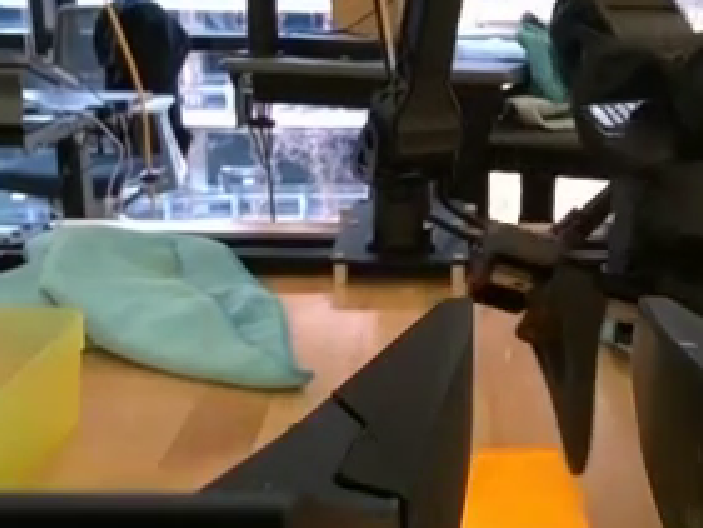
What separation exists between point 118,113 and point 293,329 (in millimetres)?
2102

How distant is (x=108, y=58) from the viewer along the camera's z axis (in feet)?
9.901

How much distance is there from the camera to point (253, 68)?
124.5 centimetres

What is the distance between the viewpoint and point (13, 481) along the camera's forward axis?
46.3cm

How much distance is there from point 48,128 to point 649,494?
73.62 inches

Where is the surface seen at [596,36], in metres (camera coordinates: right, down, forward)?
(0.135, -0.126, 0.427)

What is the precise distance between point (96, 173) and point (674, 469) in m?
2.452

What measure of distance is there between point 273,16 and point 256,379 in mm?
847

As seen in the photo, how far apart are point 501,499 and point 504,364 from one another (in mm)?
165

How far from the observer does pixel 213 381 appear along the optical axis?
1.881ft

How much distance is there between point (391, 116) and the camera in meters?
0.704

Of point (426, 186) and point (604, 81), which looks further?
point (426, 186)

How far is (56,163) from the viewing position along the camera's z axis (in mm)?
2443

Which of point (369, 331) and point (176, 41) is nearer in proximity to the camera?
point (369, 331)

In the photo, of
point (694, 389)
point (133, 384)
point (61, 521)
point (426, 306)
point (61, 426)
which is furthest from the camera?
point (426, 306)

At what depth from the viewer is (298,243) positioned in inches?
31.60

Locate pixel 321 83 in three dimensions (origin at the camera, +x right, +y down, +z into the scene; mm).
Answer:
(-41, -268, 1208)

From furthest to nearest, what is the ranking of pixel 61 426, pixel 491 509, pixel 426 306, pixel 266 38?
1. pixel 266 38
2. pixel 426 306
3. pixel 61 426
4. pixel 491 509

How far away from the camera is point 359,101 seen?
47.22 inches

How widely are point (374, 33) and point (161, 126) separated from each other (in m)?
1.777

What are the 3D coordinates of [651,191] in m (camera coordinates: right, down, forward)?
(0.143, -0.034, 0.367)

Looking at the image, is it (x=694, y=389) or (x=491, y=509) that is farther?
(x=491, y=509)

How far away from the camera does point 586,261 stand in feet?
1.177
